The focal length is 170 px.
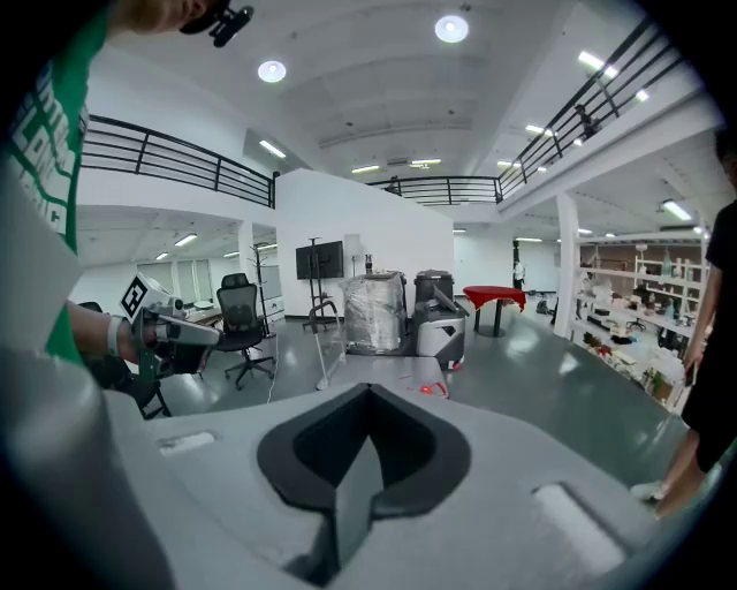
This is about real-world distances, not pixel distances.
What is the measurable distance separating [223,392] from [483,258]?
702.8cm

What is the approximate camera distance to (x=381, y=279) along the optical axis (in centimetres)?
187.4

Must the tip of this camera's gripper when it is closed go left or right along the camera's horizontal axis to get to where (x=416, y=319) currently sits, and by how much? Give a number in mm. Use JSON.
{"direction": "right", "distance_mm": 530}

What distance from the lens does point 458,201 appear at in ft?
13.830

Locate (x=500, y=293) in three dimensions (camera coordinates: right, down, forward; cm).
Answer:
(197.1, -7.1, 225.8)

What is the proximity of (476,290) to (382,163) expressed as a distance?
283.43 inches

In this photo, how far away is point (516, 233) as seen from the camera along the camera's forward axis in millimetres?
5138

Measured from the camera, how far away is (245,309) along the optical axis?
193.7 centimetres

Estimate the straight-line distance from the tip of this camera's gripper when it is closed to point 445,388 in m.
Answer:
1.035

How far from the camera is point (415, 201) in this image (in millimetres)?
4577

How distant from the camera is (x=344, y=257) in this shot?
3.439 m

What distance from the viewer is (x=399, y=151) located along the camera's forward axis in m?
5.925

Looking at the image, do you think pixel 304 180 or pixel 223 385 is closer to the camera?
pixel 223 385

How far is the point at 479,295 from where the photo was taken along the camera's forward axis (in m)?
2.385

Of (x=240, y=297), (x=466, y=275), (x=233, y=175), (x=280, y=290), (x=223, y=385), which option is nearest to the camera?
(x=223, y=385)

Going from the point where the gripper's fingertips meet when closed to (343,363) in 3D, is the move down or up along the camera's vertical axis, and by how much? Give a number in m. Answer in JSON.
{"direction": "down", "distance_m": 0.646}

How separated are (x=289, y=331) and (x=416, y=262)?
2909 millimetres

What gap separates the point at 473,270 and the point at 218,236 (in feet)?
26.620

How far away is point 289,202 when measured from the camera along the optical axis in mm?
3700

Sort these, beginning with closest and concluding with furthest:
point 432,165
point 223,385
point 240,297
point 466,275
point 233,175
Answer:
point 223,385
point 240,297
point 233,175
point 466,275
point 432,165

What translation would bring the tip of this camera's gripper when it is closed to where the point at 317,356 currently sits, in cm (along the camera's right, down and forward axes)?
(-70.9, 76.4, 220.5)

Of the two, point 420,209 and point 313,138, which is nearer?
point 420,209

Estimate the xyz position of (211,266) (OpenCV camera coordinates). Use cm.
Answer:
(-779.5, -154.9, 685.6)

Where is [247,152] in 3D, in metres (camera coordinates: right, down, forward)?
(-3.966, -4.738, 4.006)

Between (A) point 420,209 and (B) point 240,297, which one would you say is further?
(A) point 420,209

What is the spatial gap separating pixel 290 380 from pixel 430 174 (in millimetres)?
8991

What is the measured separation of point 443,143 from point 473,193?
293.2 centimetres
